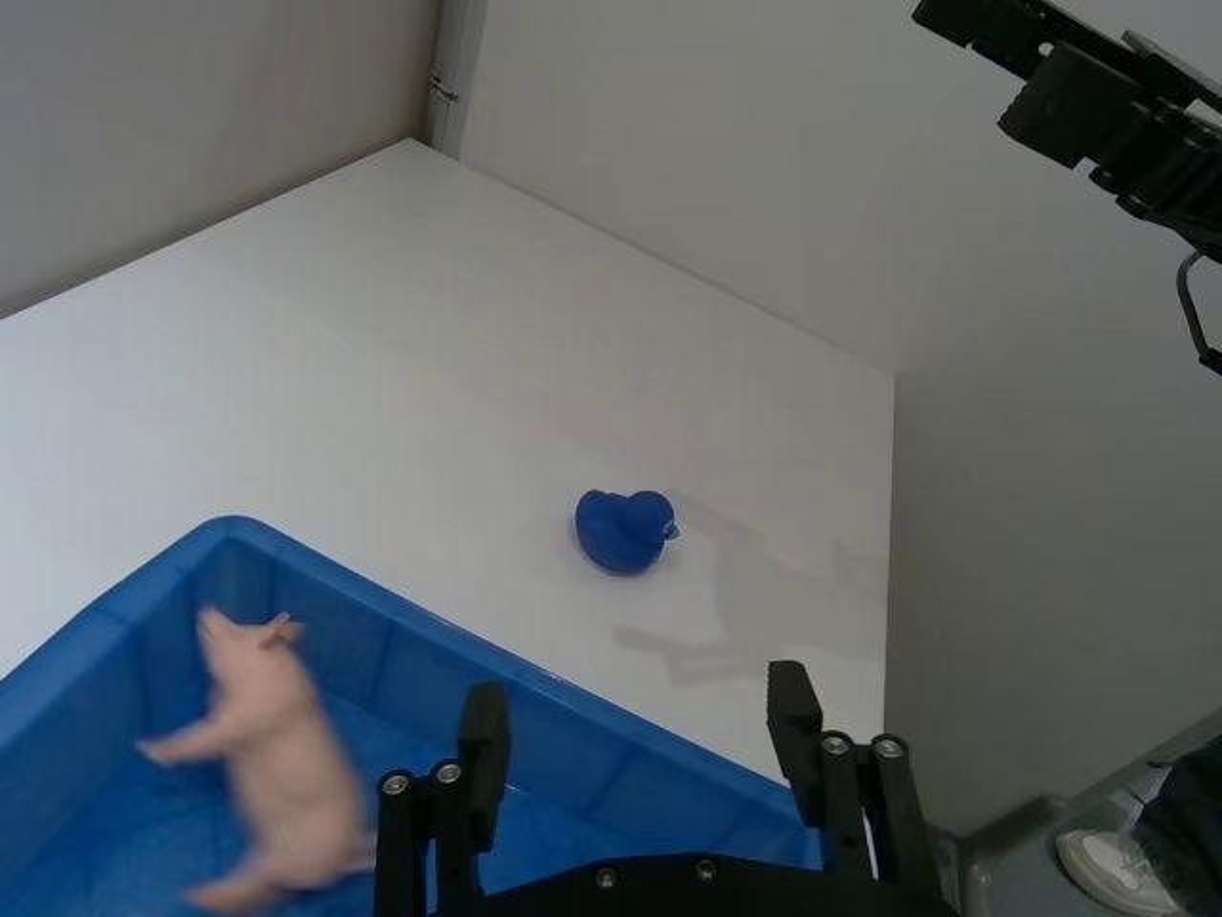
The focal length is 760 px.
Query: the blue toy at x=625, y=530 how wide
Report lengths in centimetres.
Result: 5.2 centimetres.
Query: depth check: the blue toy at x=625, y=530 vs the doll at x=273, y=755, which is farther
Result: The blue toy.
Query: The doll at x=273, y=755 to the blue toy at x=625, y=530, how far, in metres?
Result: 0.190 metres.
